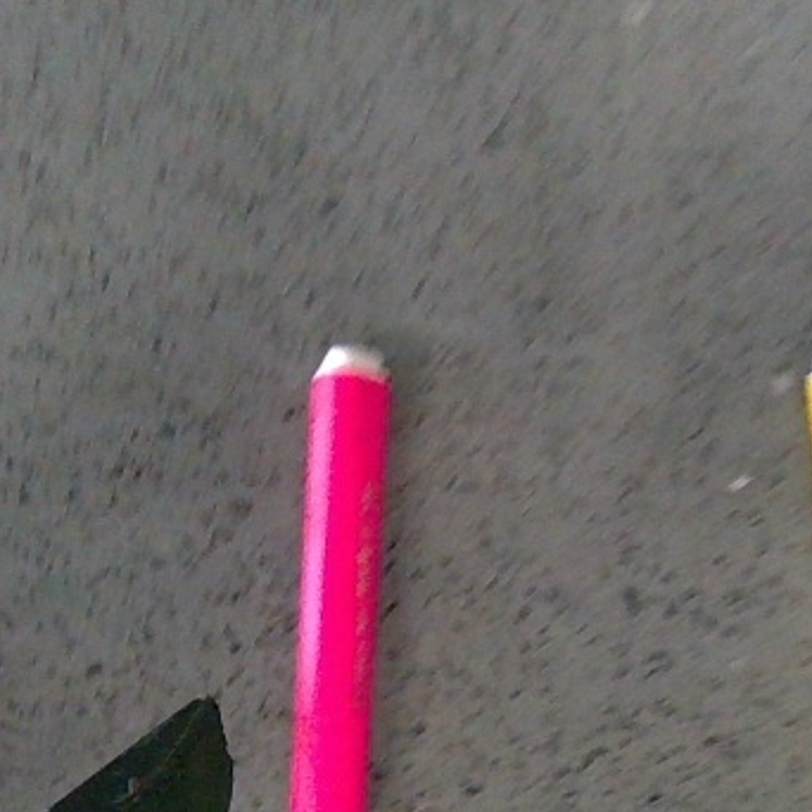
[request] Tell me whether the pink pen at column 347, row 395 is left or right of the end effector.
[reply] For the pink pen at column 347, row 395, it's left.
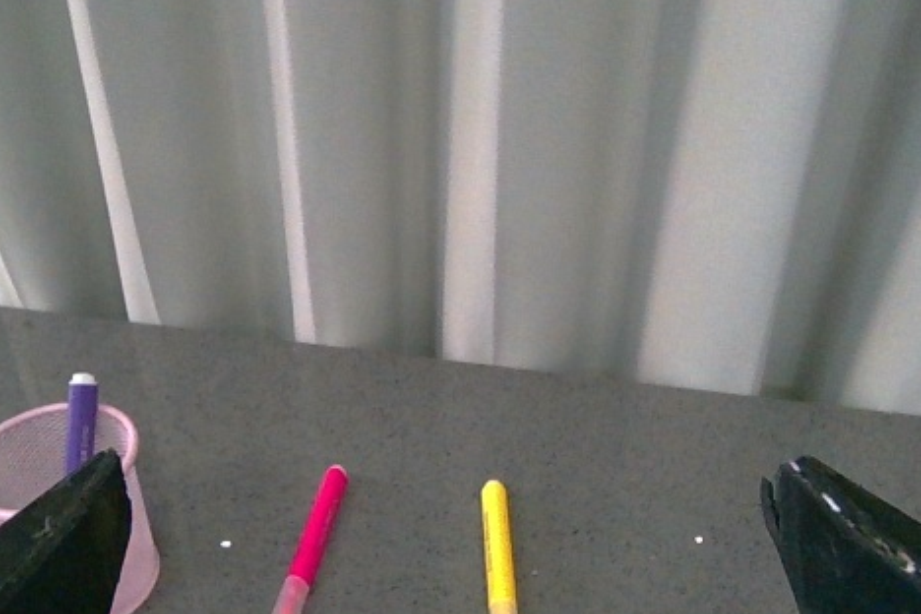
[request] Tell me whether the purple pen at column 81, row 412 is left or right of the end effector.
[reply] For the purple pen at column 81, row 412, it's left.
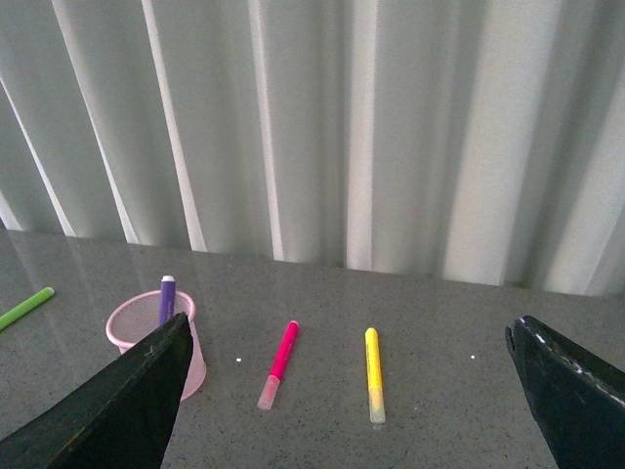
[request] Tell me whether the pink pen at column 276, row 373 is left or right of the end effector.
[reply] For the pink pen at column 276, row 373, it's left.
